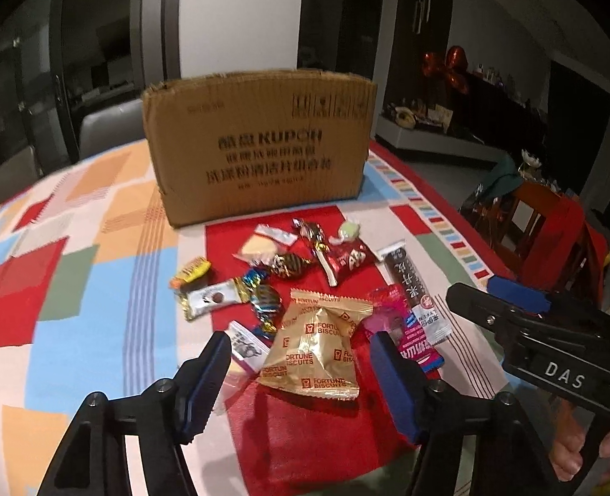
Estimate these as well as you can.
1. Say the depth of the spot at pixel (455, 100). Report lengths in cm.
203.9 cm.
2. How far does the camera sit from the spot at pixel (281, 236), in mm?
259 mm.
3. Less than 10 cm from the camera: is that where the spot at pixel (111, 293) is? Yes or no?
No.
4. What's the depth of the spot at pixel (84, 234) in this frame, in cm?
25.2 cm.
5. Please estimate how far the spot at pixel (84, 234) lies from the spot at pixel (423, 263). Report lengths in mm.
423 mm.
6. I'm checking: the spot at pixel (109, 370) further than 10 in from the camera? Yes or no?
No.
